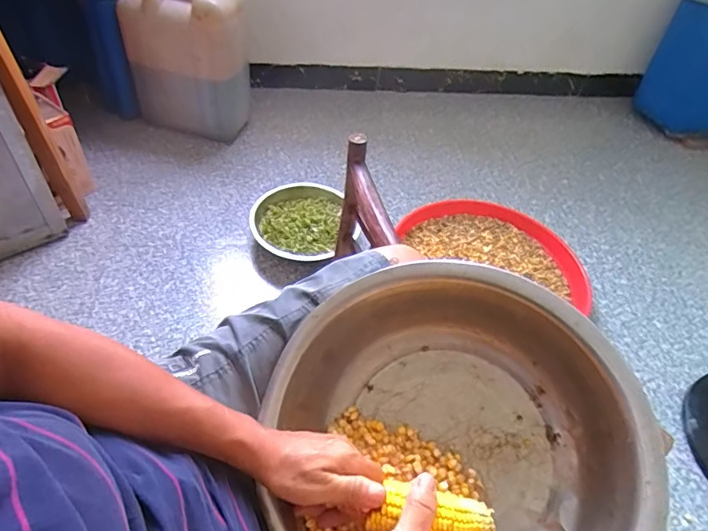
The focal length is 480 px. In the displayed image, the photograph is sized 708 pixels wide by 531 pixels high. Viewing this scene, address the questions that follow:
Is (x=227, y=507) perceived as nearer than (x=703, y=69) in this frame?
Yes

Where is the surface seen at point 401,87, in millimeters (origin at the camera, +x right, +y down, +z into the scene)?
(172, -666, 1798)

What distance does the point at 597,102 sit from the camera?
1920 mm

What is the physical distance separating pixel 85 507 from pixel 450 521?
29.2 centimetres

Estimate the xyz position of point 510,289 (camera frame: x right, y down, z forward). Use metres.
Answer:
(0.151, 0.023, 0.478)

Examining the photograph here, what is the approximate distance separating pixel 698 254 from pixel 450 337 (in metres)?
1.173

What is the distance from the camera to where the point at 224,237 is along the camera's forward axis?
3.949 feet

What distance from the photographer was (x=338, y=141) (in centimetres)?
153.6

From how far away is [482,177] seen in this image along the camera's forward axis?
151.6 cm

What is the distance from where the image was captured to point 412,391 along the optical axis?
0.557 meters

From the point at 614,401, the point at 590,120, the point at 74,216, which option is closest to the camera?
the point at 614,401

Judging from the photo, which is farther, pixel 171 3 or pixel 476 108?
pixel 476 108

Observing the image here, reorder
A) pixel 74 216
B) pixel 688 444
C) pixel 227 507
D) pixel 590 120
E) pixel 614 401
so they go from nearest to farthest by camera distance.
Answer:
1. pixel 227 507
2. pixel 614 401
3. pixel 688 444
4. pixel 74 216
5. pixel 590 120

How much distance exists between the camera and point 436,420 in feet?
1.775

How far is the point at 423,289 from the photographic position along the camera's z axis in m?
0.517

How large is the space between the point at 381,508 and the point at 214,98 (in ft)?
4.082

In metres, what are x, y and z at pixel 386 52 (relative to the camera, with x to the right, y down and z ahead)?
(0.114, -0.786, 1.767)

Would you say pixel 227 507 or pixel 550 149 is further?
pixel 550 149

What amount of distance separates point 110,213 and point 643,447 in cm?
120.1

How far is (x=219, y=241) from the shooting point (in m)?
1.195

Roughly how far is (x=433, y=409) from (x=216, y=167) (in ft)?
3.454

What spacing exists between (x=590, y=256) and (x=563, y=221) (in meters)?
0.145

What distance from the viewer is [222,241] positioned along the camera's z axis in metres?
1.195
